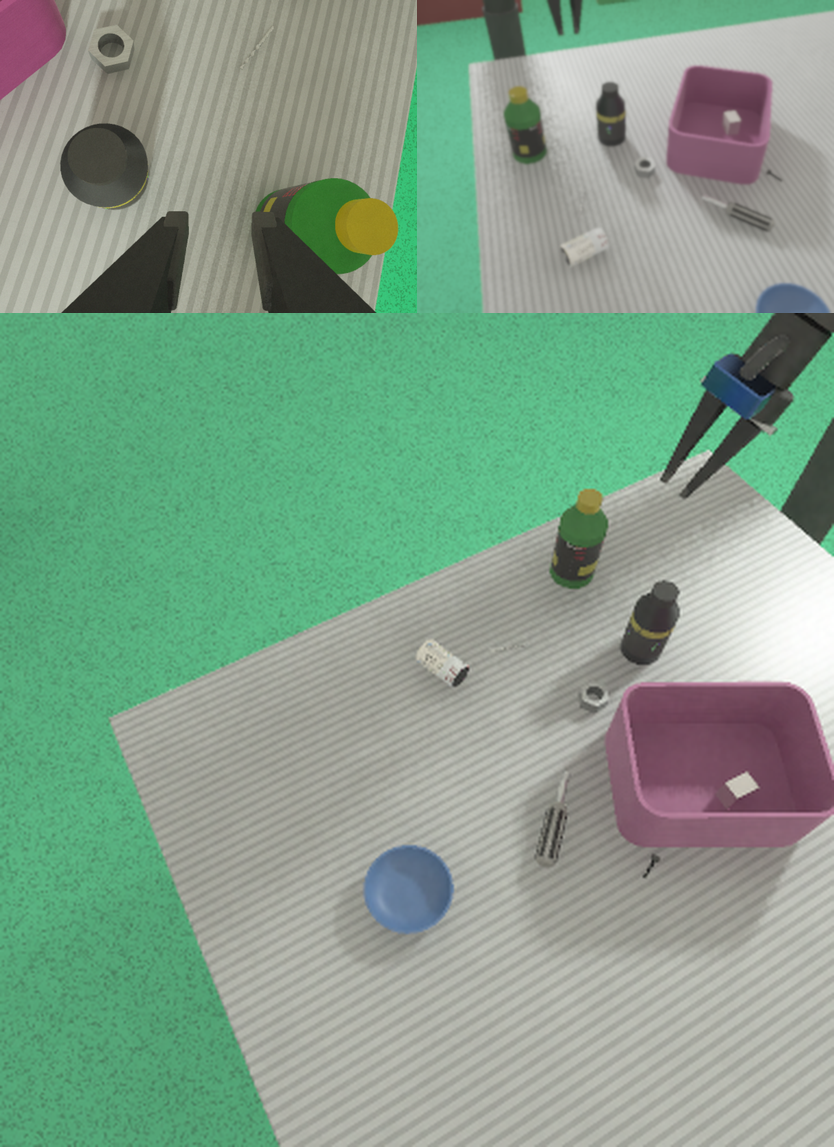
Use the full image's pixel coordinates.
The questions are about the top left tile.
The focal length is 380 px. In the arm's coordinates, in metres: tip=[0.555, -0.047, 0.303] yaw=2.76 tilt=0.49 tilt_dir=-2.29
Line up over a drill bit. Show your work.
Drill bit: pixel (258, 46)
Where the gripper would land: (176, 221)
Error right in the image ≈ 0.070 m
Error up in the image ≈ 0.158 m
Image right, in the arm's axes = (cos(yaw), sin(yaw)) = (cos(2.76), sin(2.76)) = (-0.928, 0.372)
Image up, in the arm's axes = (-sin(yaw), cos(yaw)) = (-0.372, -0.928)
Move = error right * image right + error up * image up = 0.070 * (-0.928, 0.372) + 0.158 * (-0.372, -0.928) = (-0.124, -0.121) m
Target = tip + move = (0.555, -0.047) + (-0.124, -0.121) = (0.431, -0.168) m
Distance to move = sqrt((-0.124)^2 + (-0.121)^2) = 0.173 m
Already lined up (within 0.02 m)? 0.173 >= 0.02, so no
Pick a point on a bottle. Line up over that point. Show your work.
Bottle: pixel (105, 166)
Where the gripper would land: (176, 221)
Error right in the image ≈ -0.045 m
Error up in the image ≈ 0.028 m
Image right, in the arm's axes = (cos(yaw), sin(yaw)) = (cos(2.76), sin(2.76)) = (-0.928, 0.372)
Image up, in the arm's axes = (-sin(yaw), cos(yaw)) = (-0.372, -0.928)
Move = error right * image right + error up * image up = -0.045 * (-0.928, 0.372) + 0.028 * (-0.372, -0.928) = (0.031, -0.043) m
Target = tip + move = (0.555, -0.047) + (0.031, -0.043) = (0.586, -0.090) m
Distance to move = sqrt(0.031^2 + (-0.043)^2) = 0.053 m
Already lined up (within 0.02 m)? 0.053 >= 0.02, so no
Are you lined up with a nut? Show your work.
Nut: pixel (107, 37)
Where the gripper would land: (176, 221)
Error right in the image ≈ -0.060 m
Error up in the image ≈ 0.150 m
Image right, in the arm's axes = (cos(yaw), sin(yaw)) = (cos(2.76), sin(2.76)) = (-0.928, 0.372)
Image up, in the arm's axes = (-sin(yaw), cos(yaw)) = (-0.372, -0.928)
Move = error right * image right + error up * image up = -0.060 * (-0.928, 0.372) + 0.150 * (-0.372, -0.928) = (0.000, -0.162) m
Target = tip + move = (0.555, -0.047) + (0.000, -0.162) = (0.555, -0.209) m
Distance to move = sqrt(0.000^2 + (-0.162)^2) = 0.162 m
Lined up (within 0.02 m)? 0.162 >= 0.02, so no
